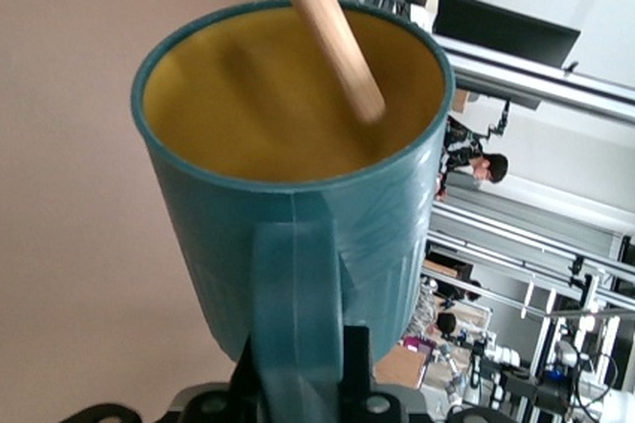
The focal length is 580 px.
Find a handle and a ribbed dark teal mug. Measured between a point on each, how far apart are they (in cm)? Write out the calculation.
Handle: pixel (296, 275), depth ~ 11.6 cm
Ribbed dark teal mug: pixel (299, 204), depth ~ 11.9 cm
Gap across the image ~ 1.4 cm
Depth gap = 11.9 - 11.6 = 0.3 cm
Distance = sqrt(gap across the image**2 + depth gap**2) = sqrt(1.4**2 + 0.3**2) = 1.4 cm
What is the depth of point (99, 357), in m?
0.59
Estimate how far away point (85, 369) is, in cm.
57.0
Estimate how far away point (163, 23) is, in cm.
52.3
